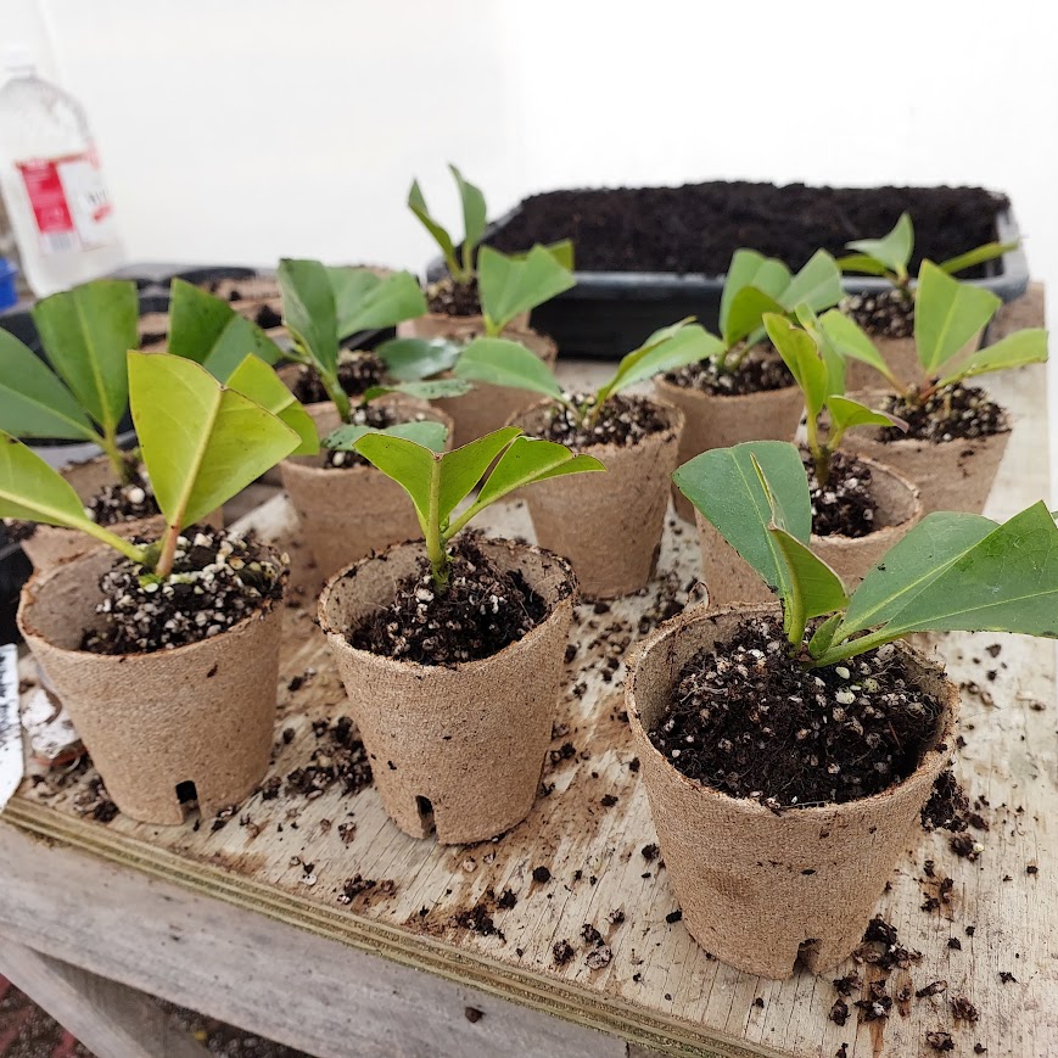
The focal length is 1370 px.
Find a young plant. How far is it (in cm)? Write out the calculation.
Location: (592, 407)
Endpoints: (460, 378), (718, 346)
Size in pixels = √((718 - 460)² + (378 - 346)²) = 260 px
Actual size ≈ 9.2 cm
Depth = focal length · actual size / size in pixels = 1370 · 9.2 / 260 = 48.5 cm
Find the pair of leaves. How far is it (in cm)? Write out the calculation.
Location: (468, 470)
Endpoints: (382, 472), (599, 463)
Size in pixels = √((599 - 382)² + (472 - 463)²) = 217 px
Actual size ≈ 6.0 cm
Depth = focal length · actual size / size in pixels = 1370 · 6.0 / 217 = 37.9 cm
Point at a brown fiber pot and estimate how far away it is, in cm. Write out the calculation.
Location: (763, 850)
Endpoints: (650, 638), (851, 949)
Size in pixels = √((851 - 650)² + (949 - 638)²) = 370 px
Actual size ≈ 9.4 cm
Depth = focal length · actual size / size in pixels = 1370 · 9.4 / 370 = 34.8 cm
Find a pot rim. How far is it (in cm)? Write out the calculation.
Location: (756, 805)
Endpoints: (627, 676), (951, 754)
Size in pixels = √((951 - 627)² + (754 - 676)²) = 333 px
Actual size ≈ 8.6 cm
Depth = focal length · actual size / size in pixels = 1370 · 8.6 / 333 = 35.4 cm
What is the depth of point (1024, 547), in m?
0.328
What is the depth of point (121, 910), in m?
0.426
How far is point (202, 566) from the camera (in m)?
0.436
